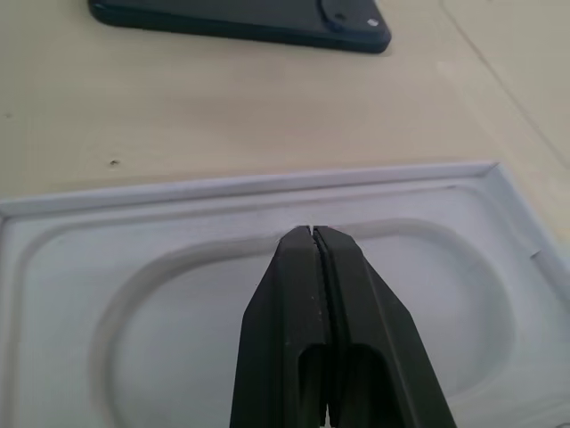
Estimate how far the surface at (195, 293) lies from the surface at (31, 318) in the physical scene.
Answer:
42 mm
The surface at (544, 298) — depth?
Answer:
128 mm
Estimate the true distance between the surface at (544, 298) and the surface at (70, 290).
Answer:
158 mm
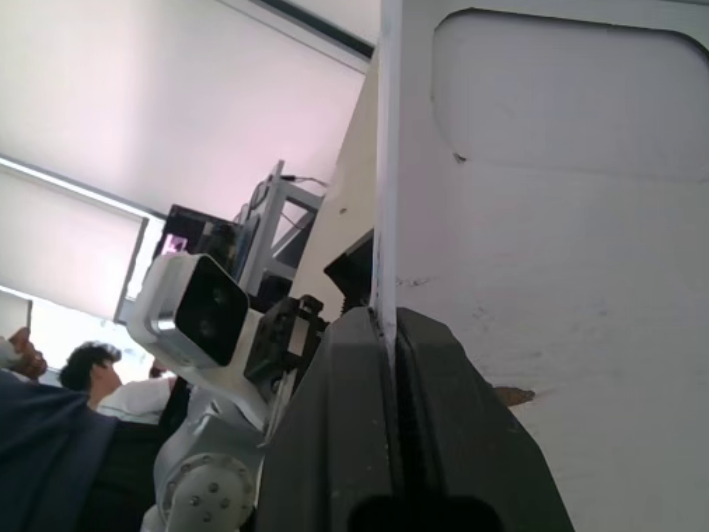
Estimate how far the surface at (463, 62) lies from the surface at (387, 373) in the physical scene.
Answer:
119 mm
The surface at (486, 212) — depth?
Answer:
148 mm
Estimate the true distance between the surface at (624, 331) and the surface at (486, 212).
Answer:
46 mm
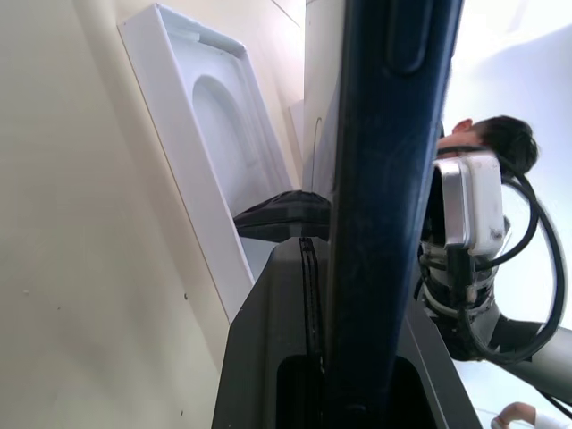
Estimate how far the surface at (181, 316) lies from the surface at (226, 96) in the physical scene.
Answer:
152 mm
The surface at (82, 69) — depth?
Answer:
138 mm
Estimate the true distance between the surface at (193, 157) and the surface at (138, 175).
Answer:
29 mm
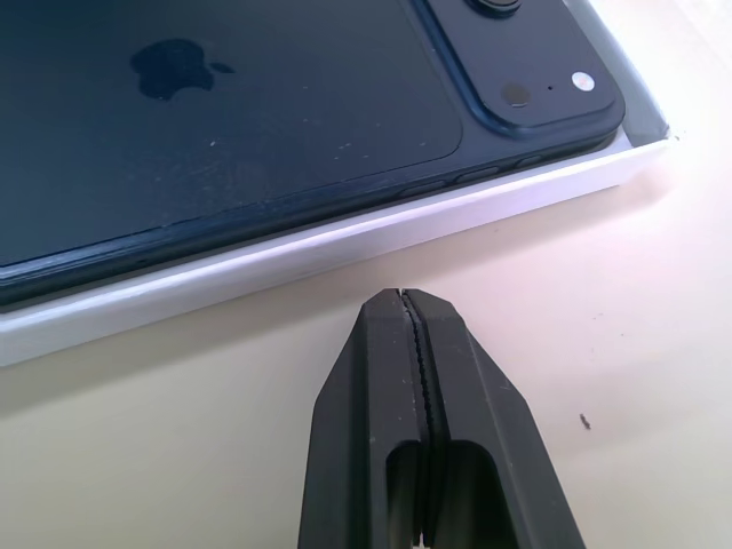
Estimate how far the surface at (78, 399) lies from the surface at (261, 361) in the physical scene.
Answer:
37 mm
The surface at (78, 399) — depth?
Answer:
91 mm
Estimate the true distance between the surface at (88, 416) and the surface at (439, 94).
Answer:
102 mm
